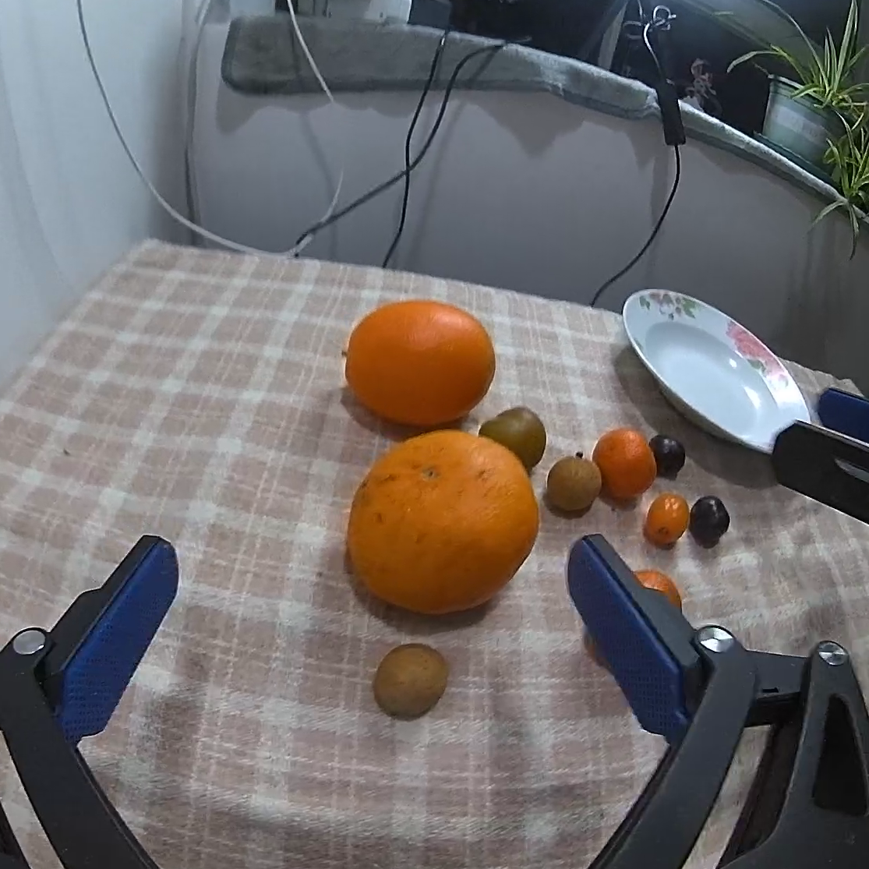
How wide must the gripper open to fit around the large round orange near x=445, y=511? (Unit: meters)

Approximately 0.066 meters.

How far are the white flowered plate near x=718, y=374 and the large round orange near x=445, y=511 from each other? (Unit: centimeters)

Approximately 30.8 centimeters.

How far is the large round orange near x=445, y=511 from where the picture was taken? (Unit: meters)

Approximately 0.153 meters.

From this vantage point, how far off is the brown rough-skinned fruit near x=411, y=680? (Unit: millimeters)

Approximately 139 millimeters.

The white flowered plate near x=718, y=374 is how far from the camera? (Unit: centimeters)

Approximately 31.6 centimeters.

